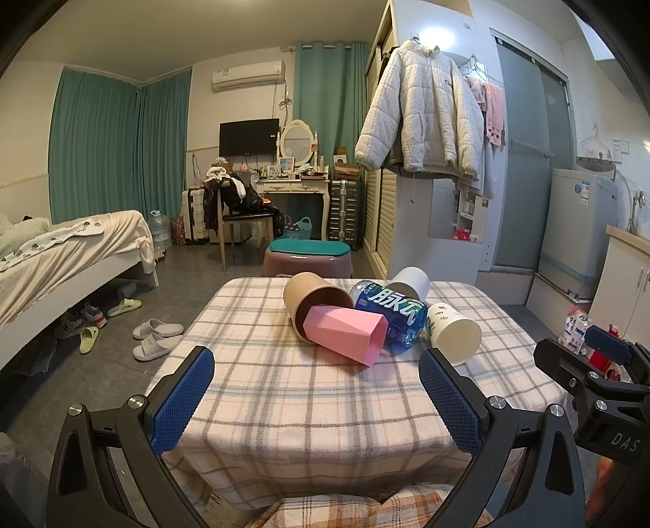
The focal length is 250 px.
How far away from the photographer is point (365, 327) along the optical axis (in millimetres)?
281

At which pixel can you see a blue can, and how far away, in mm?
(392, 317), 318 mm

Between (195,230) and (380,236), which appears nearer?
(380,236)

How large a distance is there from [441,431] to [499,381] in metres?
0.129

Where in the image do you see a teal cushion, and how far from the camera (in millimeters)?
[310, 247], 958 millimeters

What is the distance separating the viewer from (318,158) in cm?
256.0

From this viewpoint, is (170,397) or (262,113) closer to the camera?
(170,397)

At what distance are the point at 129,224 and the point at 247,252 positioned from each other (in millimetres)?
1294

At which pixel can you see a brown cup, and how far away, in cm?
(309, 297), 34.0 cm

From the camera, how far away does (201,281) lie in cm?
179.1

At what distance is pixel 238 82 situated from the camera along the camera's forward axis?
2204 millimetres

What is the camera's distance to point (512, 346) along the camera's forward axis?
30.8cm

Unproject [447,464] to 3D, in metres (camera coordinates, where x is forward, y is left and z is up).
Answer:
(0.205, -0.157, -0.223)

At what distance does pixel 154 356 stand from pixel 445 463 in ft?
3.886

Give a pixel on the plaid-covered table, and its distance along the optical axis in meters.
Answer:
(284, 406), 0.240 meters

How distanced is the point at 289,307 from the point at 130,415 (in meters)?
0.293

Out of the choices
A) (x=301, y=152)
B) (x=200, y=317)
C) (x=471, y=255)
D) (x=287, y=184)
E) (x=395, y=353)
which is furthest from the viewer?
(x=301, y=152)

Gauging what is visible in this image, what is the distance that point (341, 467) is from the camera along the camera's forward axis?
19.6cm

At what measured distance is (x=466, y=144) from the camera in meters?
0.873

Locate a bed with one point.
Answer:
[61,260]

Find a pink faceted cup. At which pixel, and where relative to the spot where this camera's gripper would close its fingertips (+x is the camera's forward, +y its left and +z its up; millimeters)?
[349, 331], offset (155, -40, -27)

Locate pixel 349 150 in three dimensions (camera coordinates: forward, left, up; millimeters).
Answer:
(2545, -381, 1442)

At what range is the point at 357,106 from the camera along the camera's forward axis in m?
2.318
